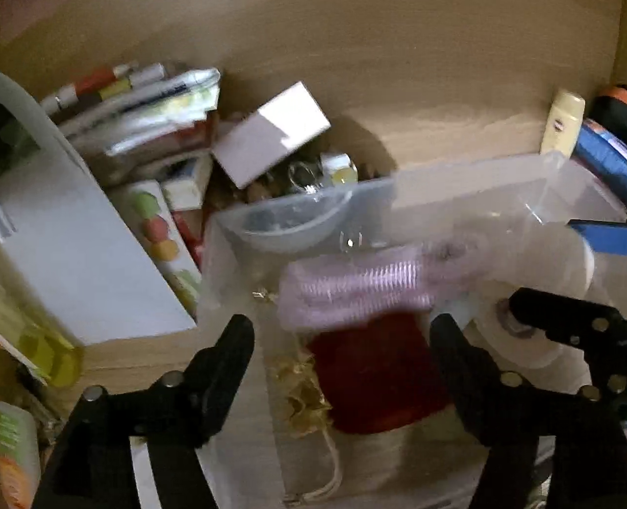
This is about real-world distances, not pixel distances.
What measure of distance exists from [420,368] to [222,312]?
0.11 m

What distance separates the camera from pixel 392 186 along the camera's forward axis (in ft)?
0.55

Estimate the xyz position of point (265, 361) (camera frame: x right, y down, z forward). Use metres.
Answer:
(-0.031, 0.067, 0.180)

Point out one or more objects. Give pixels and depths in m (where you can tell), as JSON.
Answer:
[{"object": "small clear bowl", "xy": [289, 225]}, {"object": "dark red pouch", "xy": [378, 379], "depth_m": 0.144}]

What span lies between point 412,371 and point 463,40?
0.893 ft

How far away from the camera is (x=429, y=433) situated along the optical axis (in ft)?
0.44

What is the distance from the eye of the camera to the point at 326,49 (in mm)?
197

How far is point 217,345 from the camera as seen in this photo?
96mm

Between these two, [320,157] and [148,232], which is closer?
[148,232]

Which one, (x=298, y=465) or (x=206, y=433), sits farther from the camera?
(x=298, y=465)

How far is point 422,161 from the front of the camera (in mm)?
287

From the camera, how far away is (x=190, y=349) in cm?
19.3

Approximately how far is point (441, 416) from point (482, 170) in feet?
0.50

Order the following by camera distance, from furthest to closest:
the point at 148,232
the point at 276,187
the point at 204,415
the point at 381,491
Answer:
the point at 276,187 → the point at 148,232 → the point at 381,491 → the point at 204,415

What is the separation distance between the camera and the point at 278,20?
174mm

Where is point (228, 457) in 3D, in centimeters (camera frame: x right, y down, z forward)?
(-3.4, 7.6, 9.1)

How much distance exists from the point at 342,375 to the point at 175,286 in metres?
0.12

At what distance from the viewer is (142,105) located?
13.7 cm
